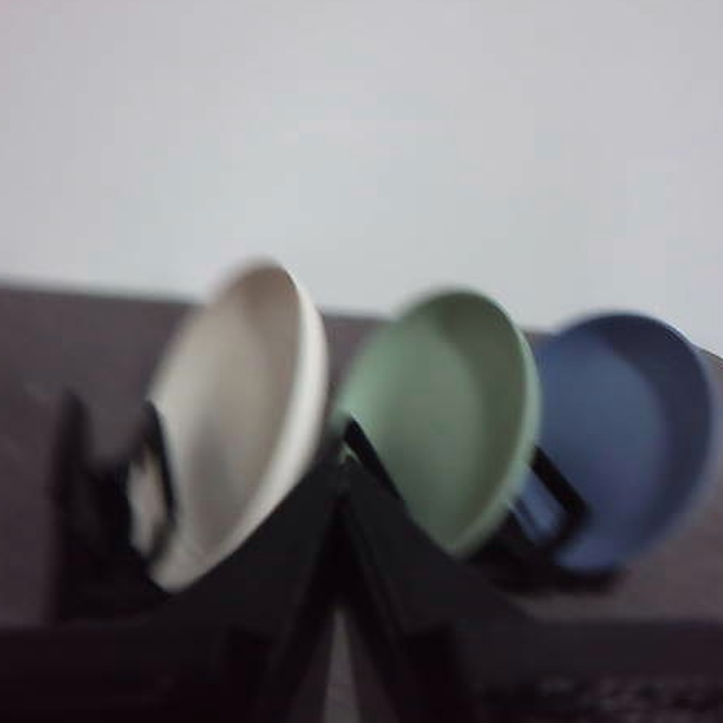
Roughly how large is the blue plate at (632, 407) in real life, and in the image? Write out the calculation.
Physical size ≈ 17.8 cm
Opposite edges: (616, 313), (646, 547)
Apparent size = √((646 - 616)² + (547 - 313)²) = 236 px
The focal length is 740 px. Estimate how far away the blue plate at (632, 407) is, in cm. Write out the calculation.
Distance = focal length · physical size / apparent size = 740 · 17.8 / 236 = 55.8 cm
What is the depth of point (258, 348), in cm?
46.9
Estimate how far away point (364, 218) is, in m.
0.818
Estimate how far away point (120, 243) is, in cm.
74.1
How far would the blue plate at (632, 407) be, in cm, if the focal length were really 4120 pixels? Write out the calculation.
Distance = focal length · physical size / apparent size = 4120 · 17.8 / 236 = 310.7 cm
